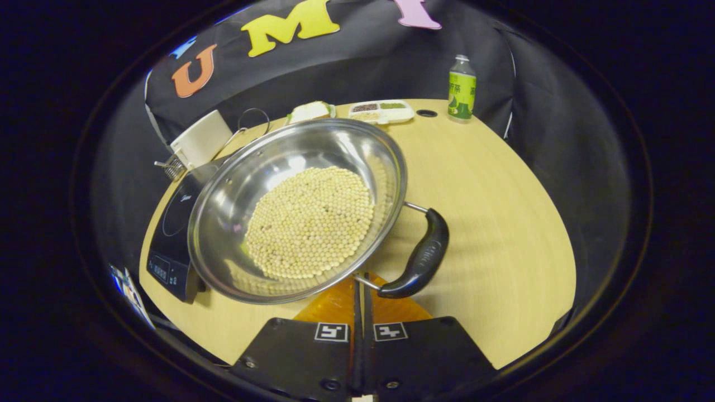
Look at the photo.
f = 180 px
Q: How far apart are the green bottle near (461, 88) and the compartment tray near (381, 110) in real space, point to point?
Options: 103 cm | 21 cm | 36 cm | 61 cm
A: 21 cm
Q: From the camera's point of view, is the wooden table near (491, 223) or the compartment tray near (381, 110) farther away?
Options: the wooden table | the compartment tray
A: the compartment tray
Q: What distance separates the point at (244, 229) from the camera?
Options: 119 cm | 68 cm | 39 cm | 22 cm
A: 22 cm
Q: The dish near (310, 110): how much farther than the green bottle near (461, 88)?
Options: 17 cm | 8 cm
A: 17 cm
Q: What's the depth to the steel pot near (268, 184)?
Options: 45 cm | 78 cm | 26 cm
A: 26 cm
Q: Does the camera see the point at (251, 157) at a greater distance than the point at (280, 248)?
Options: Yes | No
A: Yes
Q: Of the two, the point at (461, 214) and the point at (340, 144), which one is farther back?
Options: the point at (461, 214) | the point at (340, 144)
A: the point at (340, 144)
